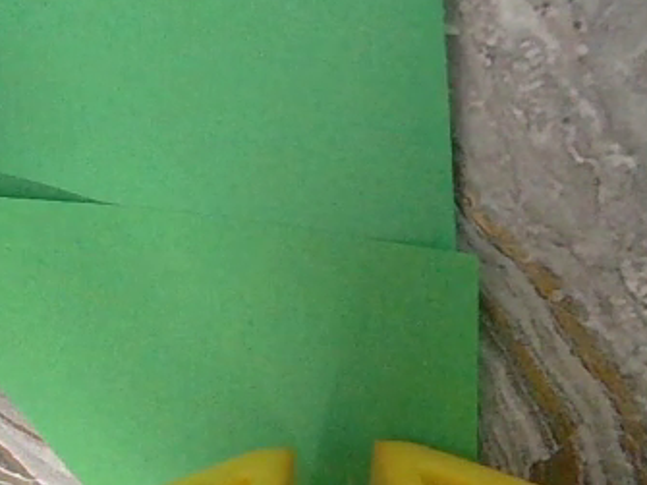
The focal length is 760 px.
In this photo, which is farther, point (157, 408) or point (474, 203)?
point (157, 408)

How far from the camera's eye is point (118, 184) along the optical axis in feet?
0.333

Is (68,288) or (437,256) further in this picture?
(68,288)

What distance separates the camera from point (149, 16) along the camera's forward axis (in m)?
0.094

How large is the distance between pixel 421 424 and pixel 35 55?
2.80 inches

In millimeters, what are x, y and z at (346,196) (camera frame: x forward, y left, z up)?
(88, -3, 5)

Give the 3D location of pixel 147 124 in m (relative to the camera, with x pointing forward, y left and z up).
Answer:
(0.098, 0.023, 0.015)

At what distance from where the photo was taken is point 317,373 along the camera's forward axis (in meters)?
0.095

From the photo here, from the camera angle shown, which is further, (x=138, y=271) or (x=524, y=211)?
(x=138, y=271)

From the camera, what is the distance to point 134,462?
0.367 feet

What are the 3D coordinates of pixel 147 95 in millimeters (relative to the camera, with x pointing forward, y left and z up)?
(97, 23, 19)

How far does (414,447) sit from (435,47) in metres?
0.046

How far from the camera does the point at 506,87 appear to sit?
79 mm

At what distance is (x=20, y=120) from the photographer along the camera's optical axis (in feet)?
0.350

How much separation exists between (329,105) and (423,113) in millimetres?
11

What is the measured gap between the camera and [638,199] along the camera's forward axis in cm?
7.6

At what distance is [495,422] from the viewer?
0.088 m

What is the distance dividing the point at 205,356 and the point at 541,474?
0.146 feet

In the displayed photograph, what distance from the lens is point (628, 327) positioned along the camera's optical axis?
8.0cm
